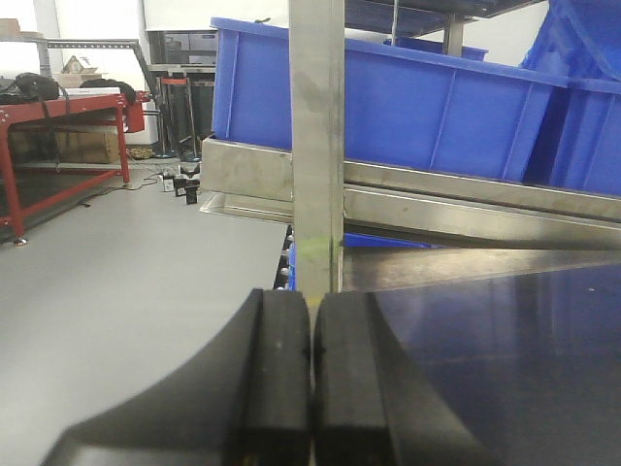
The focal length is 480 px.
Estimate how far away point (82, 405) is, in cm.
137.5
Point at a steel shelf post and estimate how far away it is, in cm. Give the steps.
Location: (317, 146)
Endpoints: (292, 165), (343, 165)
Apparent span = 343 - 292 = 51 px
True span ≈ 6.6 cm
Distance = focal length · true span / apparent span = 480 · 6.6 / 51 = 62.1 cm
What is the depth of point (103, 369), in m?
1.54
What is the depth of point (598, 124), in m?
0.65
